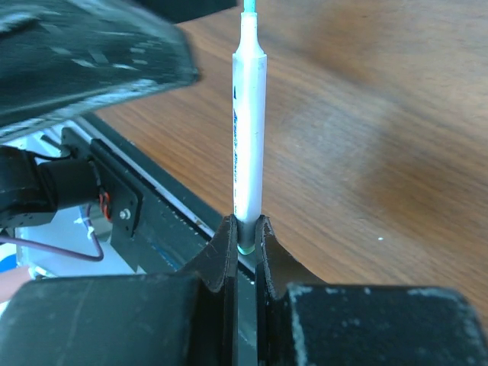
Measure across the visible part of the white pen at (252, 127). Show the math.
True span ≈ 1.2 cm
Endpoints: (232, 127), (264, 127)
Span in the image = 264 − 232 = 32 px
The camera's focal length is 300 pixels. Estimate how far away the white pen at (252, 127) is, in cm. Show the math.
Distance = focal length × true span / span in the image = 300 × 1.2 / 32 = 11.2 cm
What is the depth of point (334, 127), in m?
0.208
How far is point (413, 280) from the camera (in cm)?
19.6
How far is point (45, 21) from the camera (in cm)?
6.7
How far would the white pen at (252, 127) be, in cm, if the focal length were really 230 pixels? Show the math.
Distance = focal length × true span / span in the image = 230 × 1.2 / 32 = 8.6 cm
